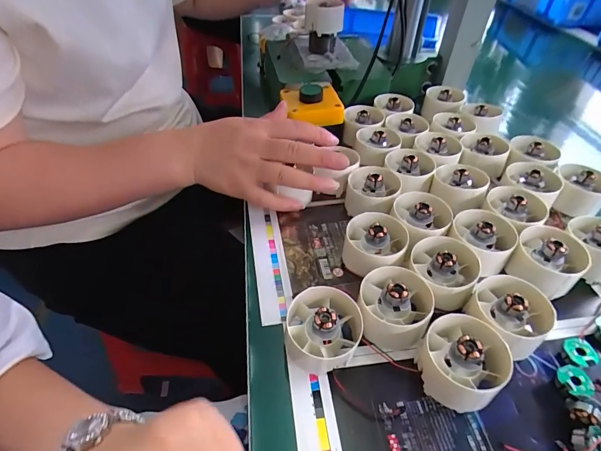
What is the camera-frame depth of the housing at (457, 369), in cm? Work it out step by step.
Opposite edges: (463, 313), (463, 413)
Real size parallel to the image plane ≈ 6.6 cm
Size in the image = 413 - 313 = 100 px
Focal length ≈ 360 px
Distance from the camera = focal length · real size / size in the image = 360 · 6.6 / 100 = 23.8 cm
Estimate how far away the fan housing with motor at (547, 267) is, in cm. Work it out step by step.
Opposite edges: (520, 233), (585, 273)
Real size parallel to the image plane ≈ 6.2 cm
Size in the image = √((585 - 520)² + (273 - 233)²) = 76 px
Distance from the camera = focal length · real size / size in the image = 360 · 6.2 / 76 = 29.4 cm
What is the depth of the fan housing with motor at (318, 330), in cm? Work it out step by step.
Opposite edges: (323, 286), (323, 374)
Real size parallel to the image plane ≈ 6.2 cm
Size in the image = 374 - 286 = 88 px
Distance from the camera = focal length · real size / size in the image = 360 · 6.2 / 88 = 25.4 cm
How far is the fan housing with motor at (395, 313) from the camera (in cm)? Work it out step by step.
Opposite edges: (395, 265), (395, 350)
Real size parallel to the image plane ≈ 6.3 cm
Size in the image = 350 - 265 = 85 px
Distance from the camera = focal length · real size / size in the image = 360 · 6.3 / 85 = 26.7 cm
